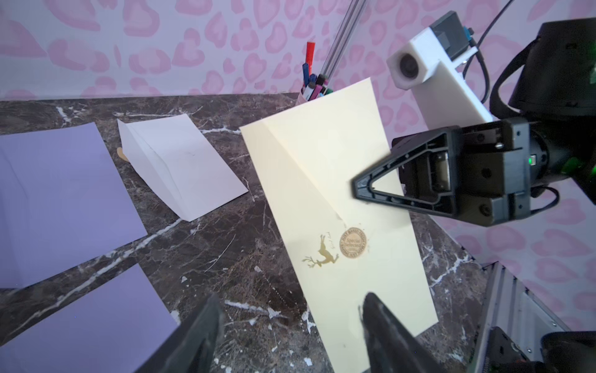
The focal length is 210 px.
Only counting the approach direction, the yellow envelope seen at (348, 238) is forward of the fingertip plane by 74 mm.
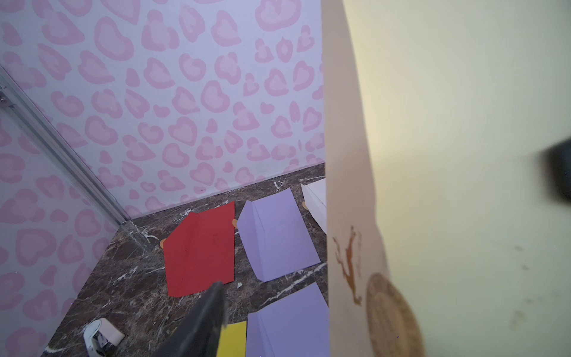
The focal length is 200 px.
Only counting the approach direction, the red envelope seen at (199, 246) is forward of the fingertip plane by 285 mm.
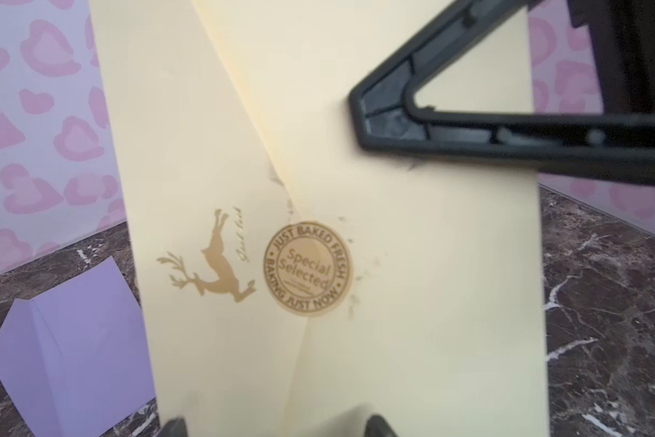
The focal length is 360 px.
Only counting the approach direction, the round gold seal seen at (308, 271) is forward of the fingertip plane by 20 mm.
